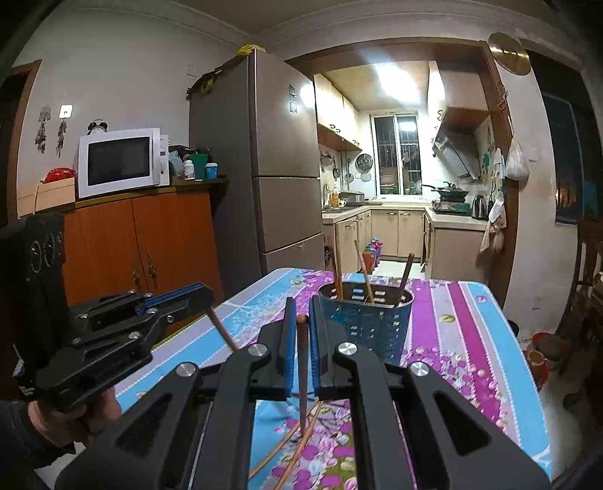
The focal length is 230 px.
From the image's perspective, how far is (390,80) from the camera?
6.632 feet

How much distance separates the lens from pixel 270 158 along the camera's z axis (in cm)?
100.7

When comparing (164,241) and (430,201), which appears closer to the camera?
(164,241)

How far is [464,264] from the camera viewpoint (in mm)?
1434

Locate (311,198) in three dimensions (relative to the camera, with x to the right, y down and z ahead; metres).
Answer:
(0.053, -0.298, 1.342)

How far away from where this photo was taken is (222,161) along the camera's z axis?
3.567ft

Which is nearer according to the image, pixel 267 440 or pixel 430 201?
pixel 267 440

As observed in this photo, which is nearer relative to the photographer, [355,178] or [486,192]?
[486,192]

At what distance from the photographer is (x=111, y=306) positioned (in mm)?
128

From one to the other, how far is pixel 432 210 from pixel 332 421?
2.427m

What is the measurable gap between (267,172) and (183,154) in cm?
45.2

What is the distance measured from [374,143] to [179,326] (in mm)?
3558

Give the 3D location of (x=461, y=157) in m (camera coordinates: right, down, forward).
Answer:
(1.515, -0.879, 1.695)

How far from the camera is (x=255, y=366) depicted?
0.072 meters

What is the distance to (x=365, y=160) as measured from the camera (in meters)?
3.346

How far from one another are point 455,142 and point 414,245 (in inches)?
62.47

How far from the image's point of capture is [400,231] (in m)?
2.983

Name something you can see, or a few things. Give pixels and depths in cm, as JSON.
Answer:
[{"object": "fridge", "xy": [278, 170], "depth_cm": 106.5}, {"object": "blue perforated utensil holder", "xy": [367, 324], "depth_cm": 32.1}, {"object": "orange cabinet", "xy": [150, 245], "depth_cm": 78.6}]
